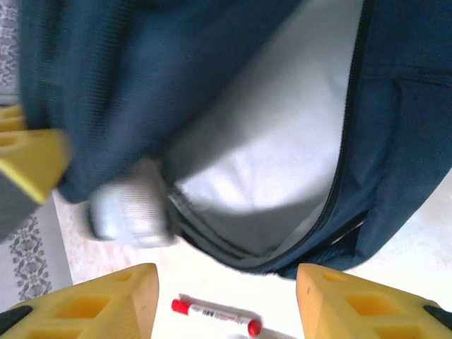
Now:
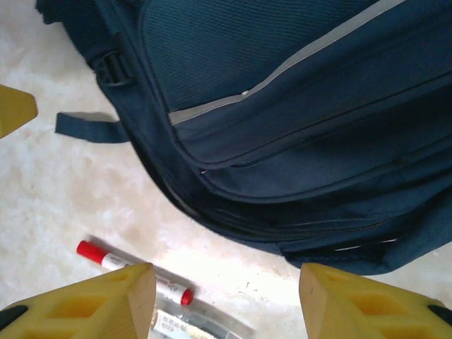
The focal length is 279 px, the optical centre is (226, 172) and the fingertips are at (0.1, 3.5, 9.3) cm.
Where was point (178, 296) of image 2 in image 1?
[245, 328]
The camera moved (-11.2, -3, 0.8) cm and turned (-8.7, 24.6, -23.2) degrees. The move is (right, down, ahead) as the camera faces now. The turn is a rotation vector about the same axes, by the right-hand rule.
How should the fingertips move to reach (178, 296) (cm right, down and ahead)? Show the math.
In image 1: (245, 328)
Lens distortion: small
With the camera's turn undone = (245, 328) rotated by (8.7, -24.6, 23.2) degrees = (67, 261)
Parallax in x = 67 - 178 = -111 px
Pixels from centre = 67 - 226 = -159 px
Depth = (focal length * move right - pixels from centre * move ahead) / parallax = (279 * (-11.2) - (-159) * 0.8) / (-111) = (-3124.8 - (-127.2)) / (-111) = -2997.6 / (-111) = 27.0 cm
Right of the camera = (x - centre x) * depth / focal length = (178 - 226) * 27.0 / 279 = -4.6 cm
Down from the camera = (y - centre y) * depth / focal length = (296 - 172) * 27.0 / 279 = 12.0 cm
Offset = (right, down, depth) - fingertips = (-4.6, 12.0, 27.0) - (0.1, 3.5, 9.3) = (-4.7, 8.5, 17.7) cm
Between the fingers? no
